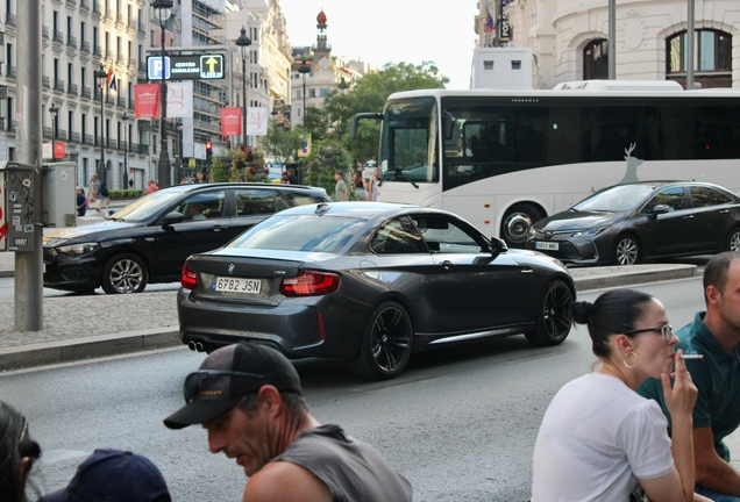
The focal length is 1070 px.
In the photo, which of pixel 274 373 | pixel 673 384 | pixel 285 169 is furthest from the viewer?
pixel 285 169

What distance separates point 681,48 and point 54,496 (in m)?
44.9

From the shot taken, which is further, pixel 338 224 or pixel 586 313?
pixel 338 224

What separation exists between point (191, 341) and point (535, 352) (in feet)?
11.6

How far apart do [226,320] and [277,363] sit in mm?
6109

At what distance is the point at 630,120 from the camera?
24.6 meters

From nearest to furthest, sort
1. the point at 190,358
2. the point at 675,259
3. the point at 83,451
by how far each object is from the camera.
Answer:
the point at 83,451 → the point at 190,358 → the point at 675,259

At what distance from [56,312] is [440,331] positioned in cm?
513

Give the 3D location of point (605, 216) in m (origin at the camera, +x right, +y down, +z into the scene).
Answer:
(4.16, -0.61, 18.94)

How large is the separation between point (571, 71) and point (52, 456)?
142ft

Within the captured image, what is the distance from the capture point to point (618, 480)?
11.5 ft

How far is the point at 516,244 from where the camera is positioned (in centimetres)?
2289

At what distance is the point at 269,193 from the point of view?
16391mm

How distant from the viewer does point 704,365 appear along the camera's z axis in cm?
421

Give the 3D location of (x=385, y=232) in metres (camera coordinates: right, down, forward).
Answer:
(0.14, -0.16, 9.43)

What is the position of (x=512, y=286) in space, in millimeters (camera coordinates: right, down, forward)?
(1377, 343, 10367)

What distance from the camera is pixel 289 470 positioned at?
2494 mm

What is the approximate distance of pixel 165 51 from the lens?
41594 millimetres

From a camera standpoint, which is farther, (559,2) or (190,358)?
(559,2)

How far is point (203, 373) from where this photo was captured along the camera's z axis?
2.59 metres

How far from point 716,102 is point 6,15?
60.5m

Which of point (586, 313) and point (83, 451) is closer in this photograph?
point (586, 313)

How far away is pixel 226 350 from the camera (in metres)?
2.60
